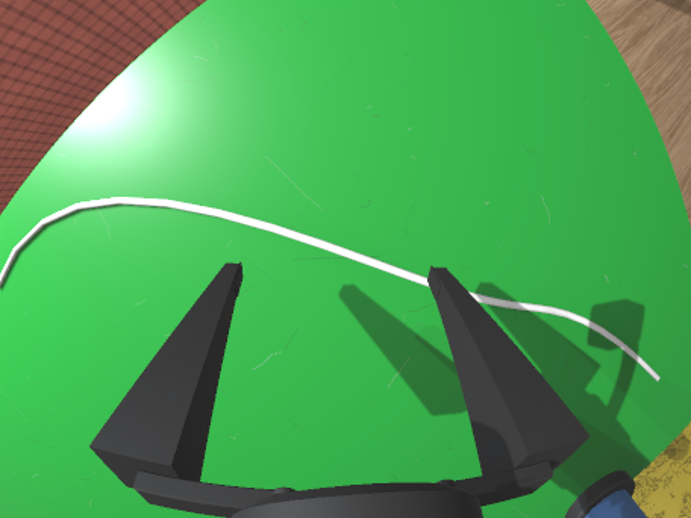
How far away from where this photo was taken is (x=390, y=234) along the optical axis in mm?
217

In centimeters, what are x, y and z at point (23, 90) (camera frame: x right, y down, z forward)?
(-48.5, -25.1, 34.5)

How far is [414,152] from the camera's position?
0.681ft

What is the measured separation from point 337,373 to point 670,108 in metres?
1.411

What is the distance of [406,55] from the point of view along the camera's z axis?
19.5cm

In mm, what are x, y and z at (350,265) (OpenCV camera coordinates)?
(3, 4, 220)

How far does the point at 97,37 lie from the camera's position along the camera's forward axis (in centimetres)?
38.3

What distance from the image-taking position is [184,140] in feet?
0.660

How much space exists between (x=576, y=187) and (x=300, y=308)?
20.6 centimetres

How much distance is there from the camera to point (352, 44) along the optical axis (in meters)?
0.193

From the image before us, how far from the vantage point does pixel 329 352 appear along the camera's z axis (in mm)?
231

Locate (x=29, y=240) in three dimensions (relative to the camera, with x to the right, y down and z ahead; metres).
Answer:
(-0.251, -0.010, 0.210)

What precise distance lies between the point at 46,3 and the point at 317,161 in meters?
0.436

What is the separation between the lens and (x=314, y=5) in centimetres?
18.7

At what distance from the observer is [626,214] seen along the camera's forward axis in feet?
0.720
